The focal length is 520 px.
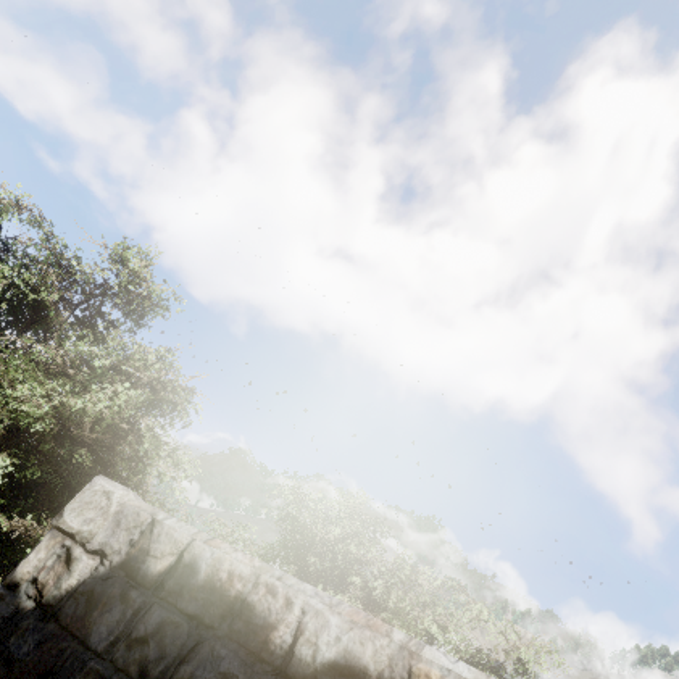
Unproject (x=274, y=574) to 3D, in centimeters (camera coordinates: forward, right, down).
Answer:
(310, -37, 144)

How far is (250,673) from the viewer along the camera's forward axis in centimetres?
270

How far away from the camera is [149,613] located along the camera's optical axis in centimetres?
315

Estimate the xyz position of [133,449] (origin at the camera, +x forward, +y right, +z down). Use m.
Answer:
(6.66, -2.52, 1.41)

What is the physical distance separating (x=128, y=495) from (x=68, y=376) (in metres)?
4.66

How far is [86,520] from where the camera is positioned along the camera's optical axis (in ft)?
12.5

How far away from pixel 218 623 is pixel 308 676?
654mm

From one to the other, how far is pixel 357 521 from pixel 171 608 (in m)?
11.8

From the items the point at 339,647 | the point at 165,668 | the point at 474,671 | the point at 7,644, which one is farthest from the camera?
the point at 7,644

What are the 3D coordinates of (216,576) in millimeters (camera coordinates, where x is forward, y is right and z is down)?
(3186, -733, 1476)

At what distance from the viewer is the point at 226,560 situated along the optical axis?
325 centimetres

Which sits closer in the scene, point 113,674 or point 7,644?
point 113,674

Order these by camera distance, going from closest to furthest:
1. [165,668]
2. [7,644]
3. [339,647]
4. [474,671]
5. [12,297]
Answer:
[474,671] → [339,647] → [165,668] → [7,644] → [12,297]

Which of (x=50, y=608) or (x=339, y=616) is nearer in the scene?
(x=339, y=616)

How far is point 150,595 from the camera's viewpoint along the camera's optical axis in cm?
323

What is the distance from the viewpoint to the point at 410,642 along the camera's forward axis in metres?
2.58

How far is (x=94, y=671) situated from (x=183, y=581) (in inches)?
24.6

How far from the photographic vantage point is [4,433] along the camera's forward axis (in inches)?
263

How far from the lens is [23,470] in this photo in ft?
23.2

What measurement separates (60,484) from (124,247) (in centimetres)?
349

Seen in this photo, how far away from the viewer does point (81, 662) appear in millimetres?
3058

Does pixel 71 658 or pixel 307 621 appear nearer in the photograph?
pixel 307 621

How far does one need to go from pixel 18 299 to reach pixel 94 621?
611 cm
